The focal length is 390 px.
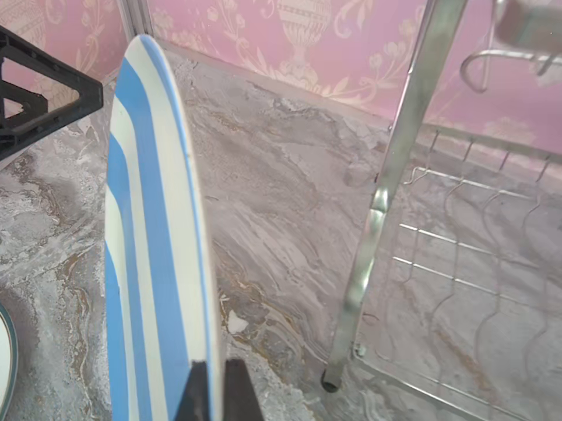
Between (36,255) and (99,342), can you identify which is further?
(36,255)

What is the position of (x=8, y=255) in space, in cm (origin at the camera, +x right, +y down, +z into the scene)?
(-31.3, 5.0, 41.5)

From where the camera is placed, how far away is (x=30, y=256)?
417 mm

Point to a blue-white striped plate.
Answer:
[155,212]

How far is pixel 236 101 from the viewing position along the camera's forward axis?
57.7 cm

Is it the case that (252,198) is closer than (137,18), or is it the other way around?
(252,198)

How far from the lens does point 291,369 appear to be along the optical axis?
1.242 feet

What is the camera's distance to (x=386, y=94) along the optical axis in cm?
56.0

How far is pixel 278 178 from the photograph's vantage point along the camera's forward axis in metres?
0.498

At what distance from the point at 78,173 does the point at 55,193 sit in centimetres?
3.9

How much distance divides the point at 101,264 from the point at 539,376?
1.366 ft

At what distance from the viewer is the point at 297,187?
0.491 m

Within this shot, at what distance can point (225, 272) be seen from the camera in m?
0.425

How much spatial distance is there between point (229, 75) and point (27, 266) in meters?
0.388

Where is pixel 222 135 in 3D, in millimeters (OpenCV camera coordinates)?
(-83, -99, 536)

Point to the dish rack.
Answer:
[560,60]

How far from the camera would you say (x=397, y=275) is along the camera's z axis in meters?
0.436

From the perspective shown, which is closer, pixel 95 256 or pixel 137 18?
pixel 95 256

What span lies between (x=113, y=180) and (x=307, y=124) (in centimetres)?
39.5
